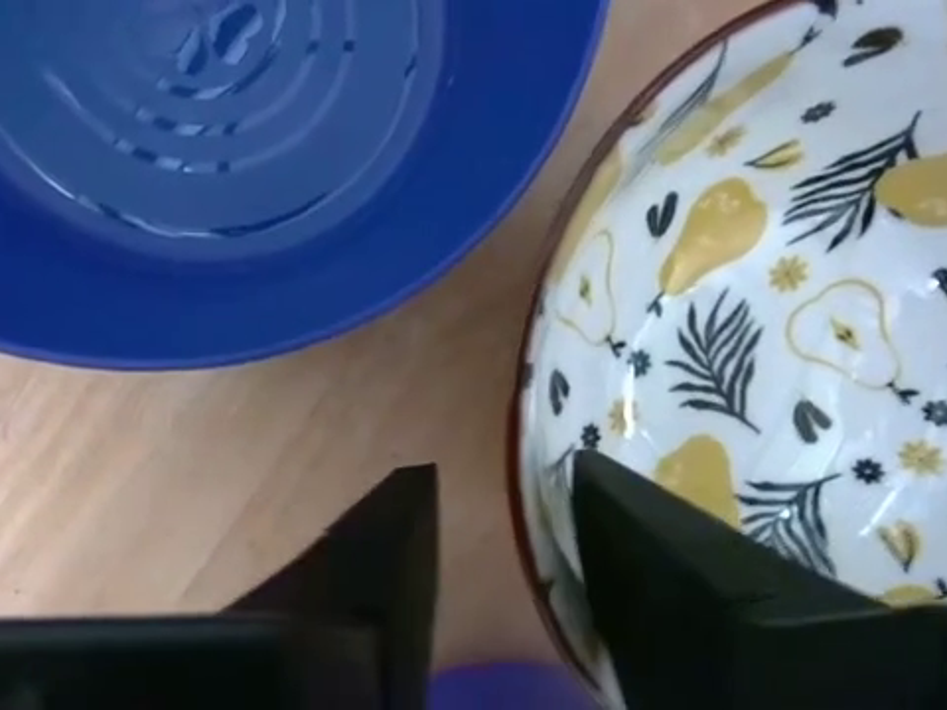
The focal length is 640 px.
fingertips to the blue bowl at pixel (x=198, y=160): 8.0 centimeters
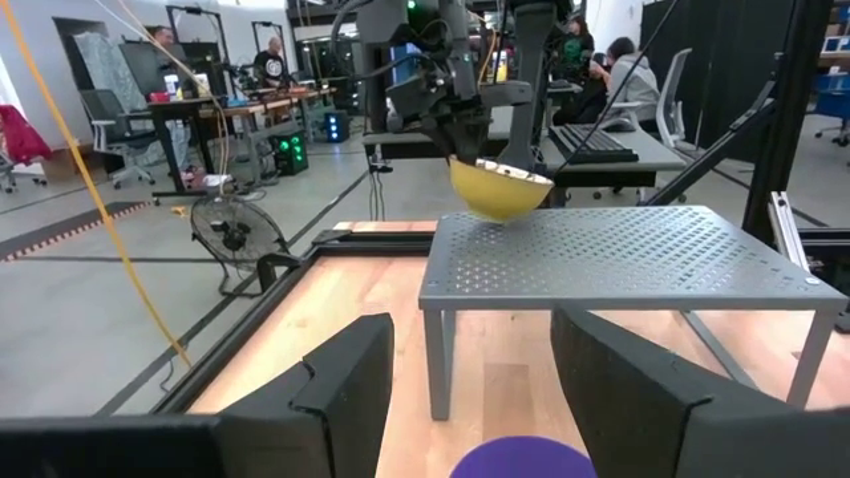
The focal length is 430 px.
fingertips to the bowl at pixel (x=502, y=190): 34.7 centimeters
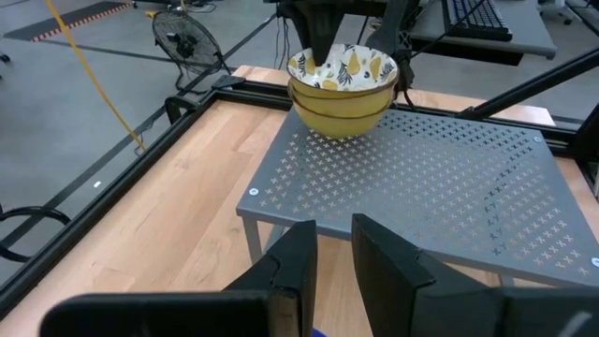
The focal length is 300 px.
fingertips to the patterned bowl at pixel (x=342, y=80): 30.3 centimeters
